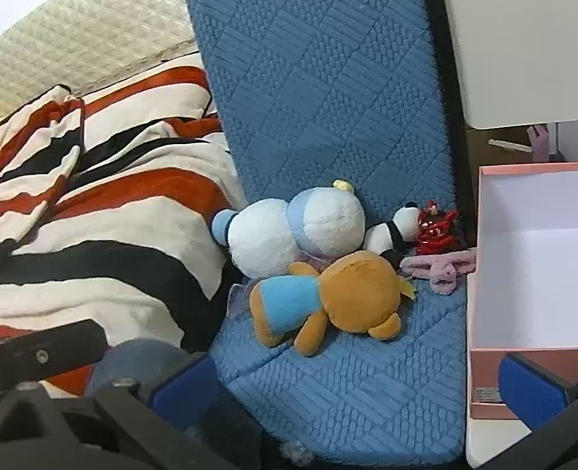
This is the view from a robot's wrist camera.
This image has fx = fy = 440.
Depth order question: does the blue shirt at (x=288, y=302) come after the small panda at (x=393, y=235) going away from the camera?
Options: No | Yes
No

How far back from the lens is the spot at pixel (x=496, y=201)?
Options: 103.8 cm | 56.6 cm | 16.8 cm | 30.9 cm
56.6 cm

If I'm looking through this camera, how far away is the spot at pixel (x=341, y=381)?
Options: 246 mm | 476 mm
476 mm

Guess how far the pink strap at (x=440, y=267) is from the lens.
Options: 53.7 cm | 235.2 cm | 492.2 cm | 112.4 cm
53.7 cm

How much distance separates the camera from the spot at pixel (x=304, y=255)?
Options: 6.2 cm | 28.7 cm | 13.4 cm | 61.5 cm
61.5 cm

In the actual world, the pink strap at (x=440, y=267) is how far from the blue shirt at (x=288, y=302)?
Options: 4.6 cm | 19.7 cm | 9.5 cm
19.7 cm

